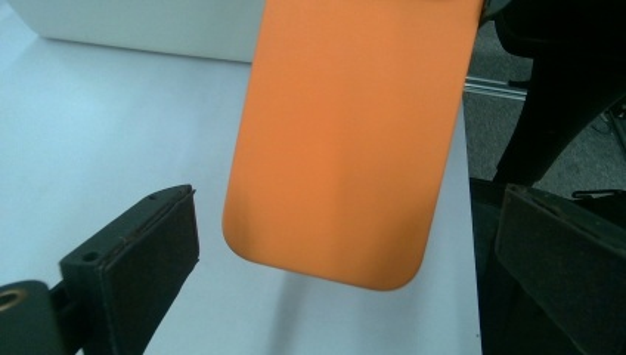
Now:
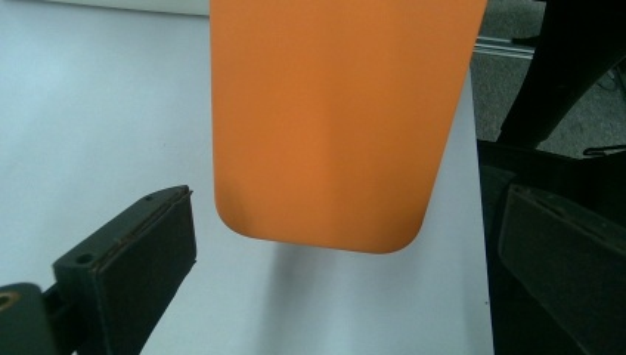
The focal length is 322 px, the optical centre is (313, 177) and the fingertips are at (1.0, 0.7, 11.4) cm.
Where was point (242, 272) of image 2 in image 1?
[250, 299]
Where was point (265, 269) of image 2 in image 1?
[273, 298]
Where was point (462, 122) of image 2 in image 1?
[456, 163]
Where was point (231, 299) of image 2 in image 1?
[238, 323]
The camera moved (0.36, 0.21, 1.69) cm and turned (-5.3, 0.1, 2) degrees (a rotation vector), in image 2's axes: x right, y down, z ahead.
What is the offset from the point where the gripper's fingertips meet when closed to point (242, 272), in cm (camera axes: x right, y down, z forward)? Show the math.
Same point in image 1: (250, 299)
Lens distortion: small
Without the rotation = (250, 299) rotated by (5.3, -0.1, -2) degrees = (255, 268)
Parallax in x = 255 - 242 = 13 px
Pixels from centre = 255 - 313 = -58 px
Depth = (focal length * move right - pixels from centre * move ahead) / parallax = (322 * 0.36 - (-58) * 1.69) / 13 = (115.92 - (-98.02)) / 13 = 213.94 / 13 = 16.5 cm
Right of the camera = (x - centre x) * depth / focal length = (242 - 313) * 16.5 / 322 = -3.6 cm
Down from the camera = (y - centre y) * depth / focal length = (272 - 177) * 16.5 / 322 = 4.9 cm
Offset = (right, down, depth) - fingertips = (-3.6, 4.9, 16.5) - (1.0, 0.7, 11.4) = (-4.6, 4.2, 5.1) cm
Would the fingertips close on that exact spot? no
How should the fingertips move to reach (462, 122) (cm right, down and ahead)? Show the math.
Same point in image 1: (456, 163)
Lens distortion: small
Without the rotation = (456, 163) rotated by (5.3, -0.1, -2) degrees = (456, 128)
Parallax in x = 456 - 462 = -6 px, too small to triangulate
Depth by eye: about 21.4 cm
Right of the camera = (x - centre x) * depth / focal length = (462 - 313) * 21.4 / 322 = 9.9 cm
Down from the camera = (y - centre y) * depth / focal length = (122 - 177) * 21.4 / 322 = -3.7 cm
Offset = (right, down, depth) - fingertips = (9.9, -3.7, 21.4) - (1.0, 0.7, 11.4) = (8.9, -4.4, 10.0) cm
Would the fingertips close on that exact spot? no
